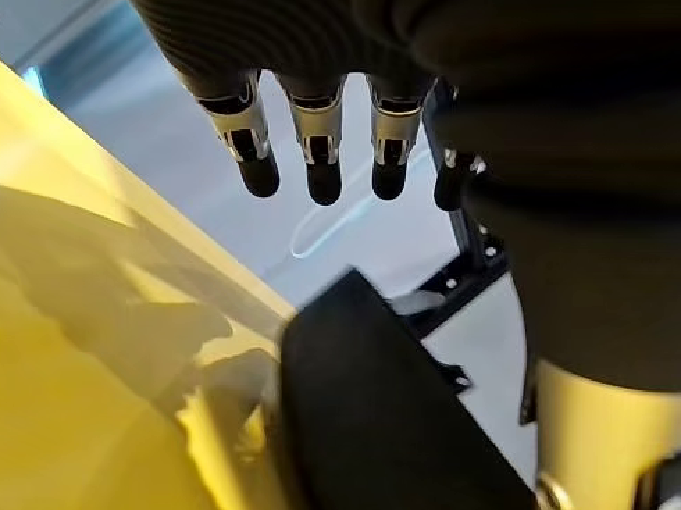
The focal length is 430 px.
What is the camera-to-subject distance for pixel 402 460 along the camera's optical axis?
105 millimetres

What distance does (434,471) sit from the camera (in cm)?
10.0

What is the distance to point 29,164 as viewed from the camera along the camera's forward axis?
11.7 centimetres

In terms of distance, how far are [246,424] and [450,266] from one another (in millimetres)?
546

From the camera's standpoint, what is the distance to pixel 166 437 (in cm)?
8.7

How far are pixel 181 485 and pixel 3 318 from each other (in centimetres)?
4.4

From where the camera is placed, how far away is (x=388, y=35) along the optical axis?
0.071 m

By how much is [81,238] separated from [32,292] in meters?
0.033

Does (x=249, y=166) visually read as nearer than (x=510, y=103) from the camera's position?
No

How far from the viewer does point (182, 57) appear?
9.2cm

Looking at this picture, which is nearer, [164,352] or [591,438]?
[591,438]

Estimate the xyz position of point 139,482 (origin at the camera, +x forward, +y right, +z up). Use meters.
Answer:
(0.073, -0.036, -0.040)

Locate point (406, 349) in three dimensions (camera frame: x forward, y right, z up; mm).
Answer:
(126, 20, -28)

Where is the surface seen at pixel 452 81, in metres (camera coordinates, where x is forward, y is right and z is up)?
(0.066, 0.016, 0.024)

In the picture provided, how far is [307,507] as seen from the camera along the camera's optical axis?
10.9cm

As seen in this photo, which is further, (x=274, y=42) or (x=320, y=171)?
(x=320, y=171)

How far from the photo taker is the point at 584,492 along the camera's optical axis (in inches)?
2.50

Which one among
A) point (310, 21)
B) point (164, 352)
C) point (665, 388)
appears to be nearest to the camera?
point (665, 388)

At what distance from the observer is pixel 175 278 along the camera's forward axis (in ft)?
0.493

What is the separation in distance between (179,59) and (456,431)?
0.339ft

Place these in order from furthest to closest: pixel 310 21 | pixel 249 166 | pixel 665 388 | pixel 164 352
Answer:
pixel 249 166 > pixel 164 352 > pixel 310 21 > pixel 665 388

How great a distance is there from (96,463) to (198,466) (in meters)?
0.023
